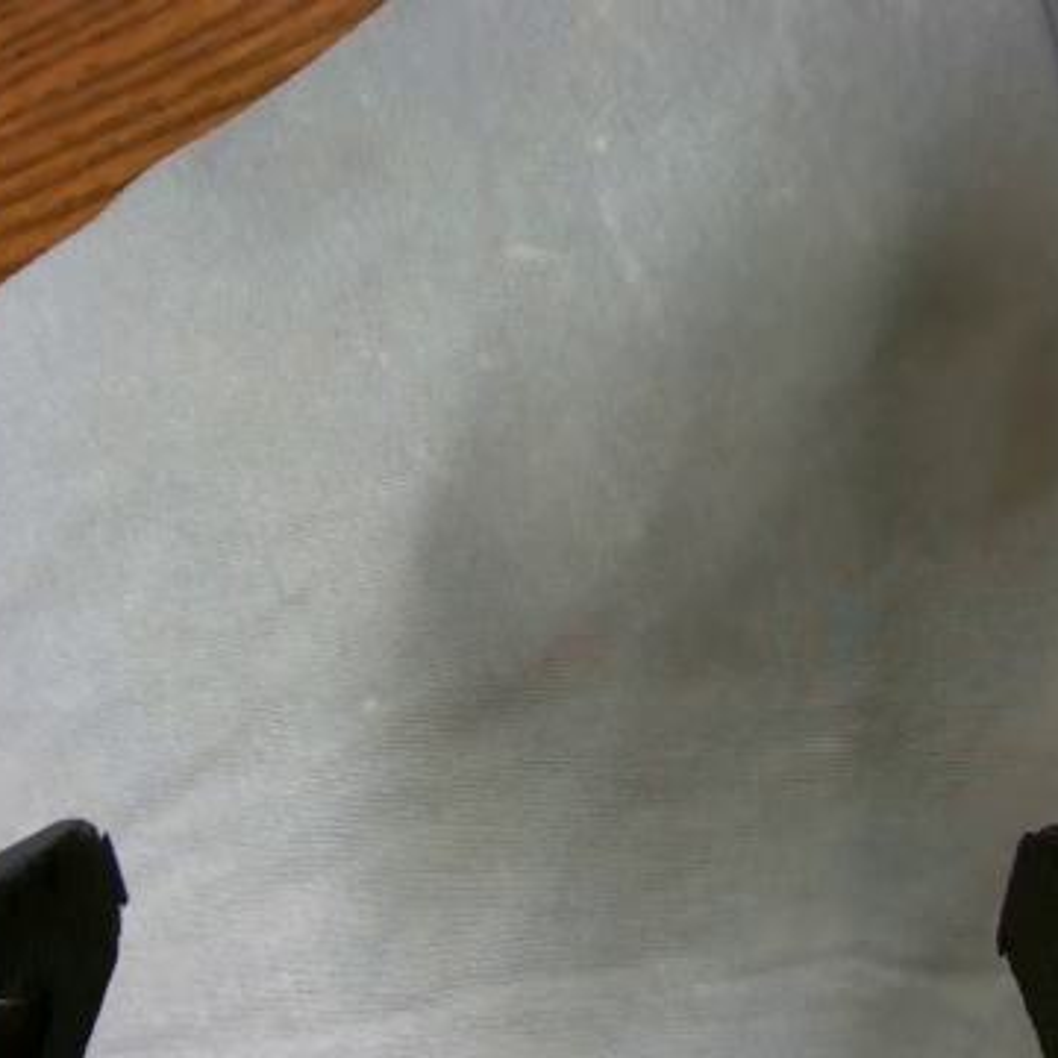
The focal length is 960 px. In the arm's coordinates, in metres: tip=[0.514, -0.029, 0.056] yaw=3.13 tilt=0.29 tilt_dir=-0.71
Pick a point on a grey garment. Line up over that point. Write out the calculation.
Grey garment: pixel (618, 509)
Going straight down, the gripper lands at: (645, 660)
Error right in the picture ≈ -0.005 m
Error up in the picture ≈ 0.024 m
Picture right, in the arm's axes = (cos(yaw), sin(yaw)) = (cos(3.13), sin(3.13)) = (-1.000, 0.012)
Picture up, in the arm's axes = (-sin(yaw), cos(yaw)) = (-0.012, -1.000)
Move = error right × picture right + error up × picture up = -0.005 × (-1.000, 0.012) + 0.024 × (-0.012, -1.000) = (0.005, -0.024) m
New position = tip + move = (0.514, -0.029) + (0.005, -0.024) = (0.519, -0.053) m
Distance to move = √(0.005² + (-0.024)²) = 0.025 m
Lined up already (within 0.02 m)? 0.025 ≥ 0.02, so no
